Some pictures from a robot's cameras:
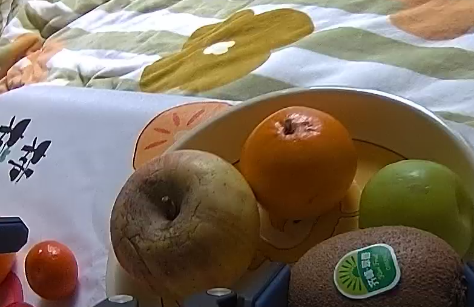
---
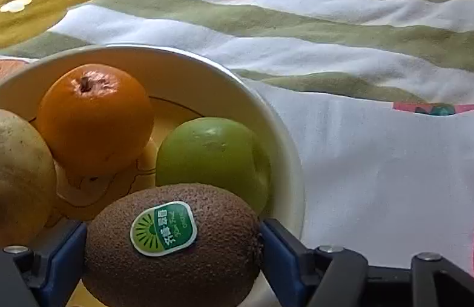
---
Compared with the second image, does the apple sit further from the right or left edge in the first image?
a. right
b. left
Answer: b
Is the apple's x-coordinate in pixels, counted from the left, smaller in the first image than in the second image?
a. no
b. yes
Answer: a
